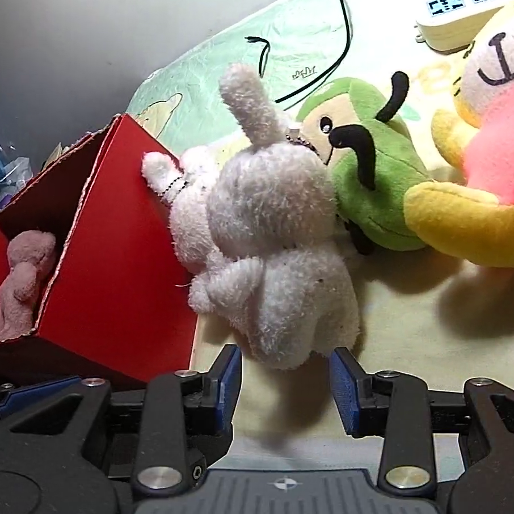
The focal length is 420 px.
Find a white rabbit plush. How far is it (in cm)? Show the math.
Pixel: (276, 247)
Edge pixels: (225, 72), (287, 369)
Apparent size = sqrt((287 - 225)^2 + (369 - 72)^2) = 303 px
Actual size ≈ 16.4 cm
Depth = focal length * actual size / apparent size = 420 * 16.4 / 303 = 22.7 cm
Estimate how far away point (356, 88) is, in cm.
25.6
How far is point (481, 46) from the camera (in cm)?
21.1
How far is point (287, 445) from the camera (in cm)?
23.6
